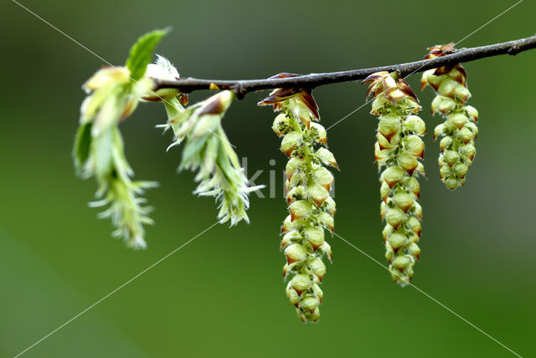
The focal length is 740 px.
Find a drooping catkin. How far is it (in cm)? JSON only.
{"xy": [304, 197], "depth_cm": 13.1}
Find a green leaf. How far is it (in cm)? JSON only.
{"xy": [143, 53], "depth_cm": 11.8}
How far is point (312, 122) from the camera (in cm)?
13.7
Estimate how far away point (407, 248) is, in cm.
13.6
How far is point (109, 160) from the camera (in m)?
0.109
